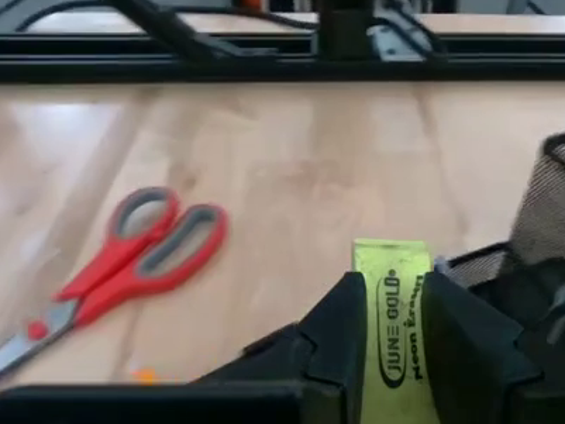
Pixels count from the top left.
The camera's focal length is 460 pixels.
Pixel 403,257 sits 110 mm from the camera.
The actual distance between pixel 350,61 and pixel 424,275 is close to 356 mm.
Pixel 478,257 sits 213 mm from the camera.
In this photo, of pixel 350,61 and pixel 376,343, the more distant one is pixel 350,61.
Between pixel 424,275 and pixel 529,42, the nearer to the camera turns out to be pixel 424,275.
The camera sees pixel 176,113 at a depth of 401 mm.
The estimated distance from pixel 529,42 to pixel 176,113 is 354 mm.
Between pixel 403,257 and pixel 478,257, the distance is 124 mm.
